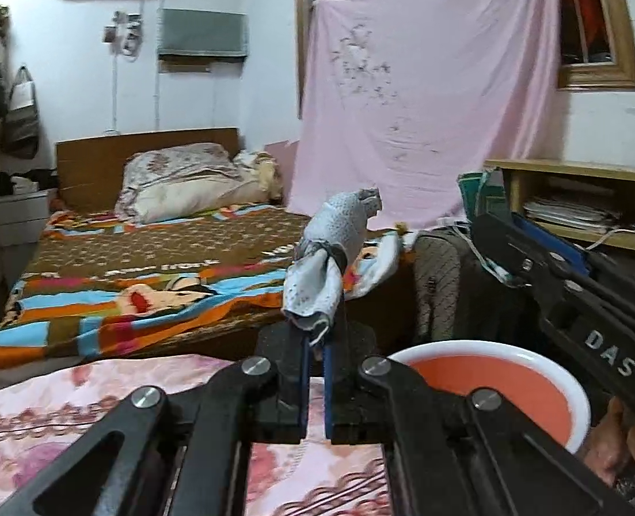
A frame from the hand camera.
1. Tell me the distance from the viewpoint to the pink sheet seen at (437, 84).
About 116.2 cm.
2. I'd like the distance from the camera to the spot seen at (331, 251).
About 11.6 cm.
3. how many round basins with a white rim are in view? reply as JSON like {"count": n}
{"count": 1}
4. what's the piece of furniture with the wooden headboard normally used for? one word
Sleeping
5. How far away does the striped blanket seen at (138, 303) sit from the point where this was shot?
About 78.3 cm.
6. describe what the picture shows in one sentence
A black gripper holds a knotted, dotted whitish cloth in a bedroom with a bed, a pink sheet hung on the wall, a basin and some shelves.
